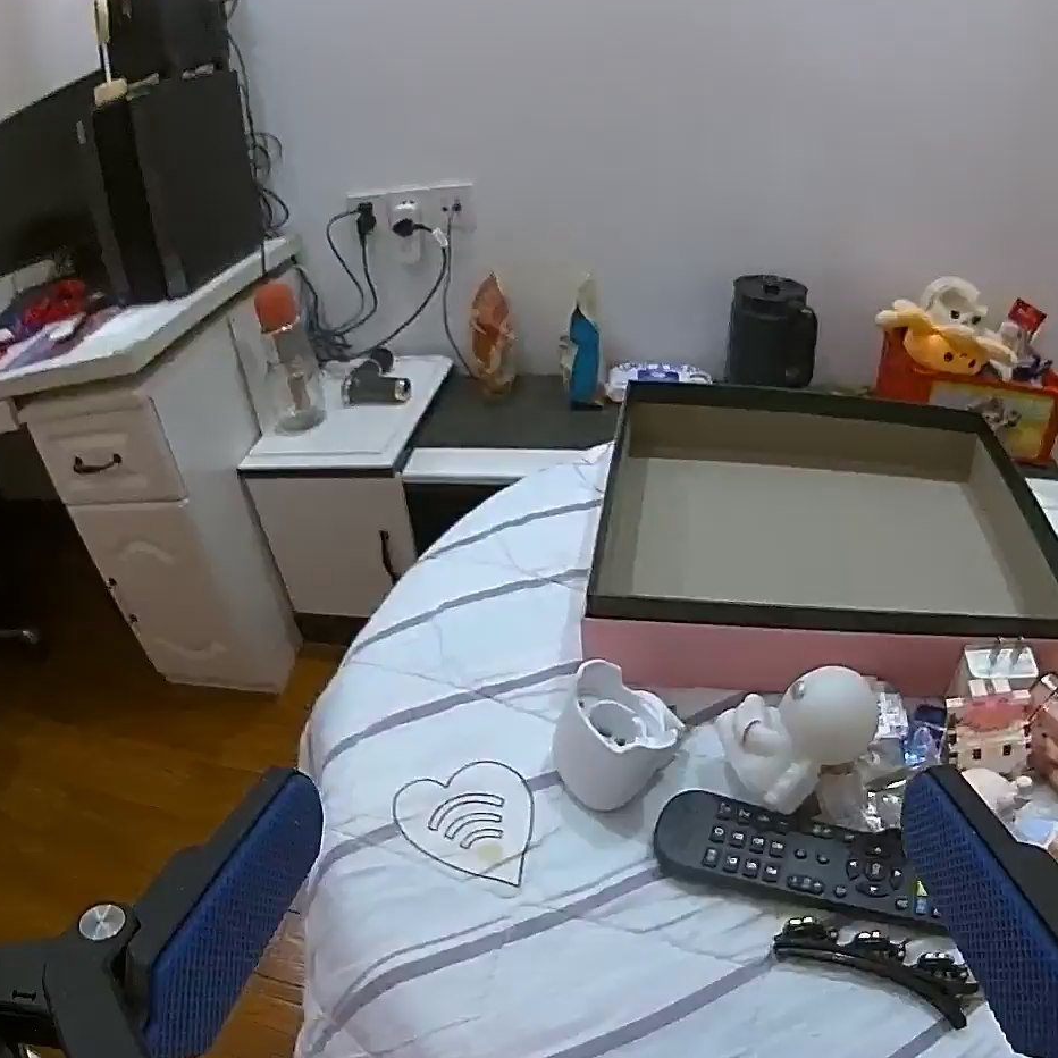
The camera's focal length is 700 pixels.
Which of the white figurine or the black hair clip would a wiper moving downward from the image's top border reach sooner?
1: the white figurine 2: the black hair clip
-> 1
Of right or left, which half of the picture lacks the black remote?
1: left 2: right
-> 1
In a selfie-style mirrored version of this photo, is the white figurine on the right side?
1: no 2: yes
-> 1
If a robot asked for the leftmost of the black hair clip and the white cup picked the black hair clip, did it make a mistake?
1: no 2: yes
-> 2
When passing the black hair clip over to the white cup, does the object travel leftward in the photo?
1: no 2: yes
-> 2
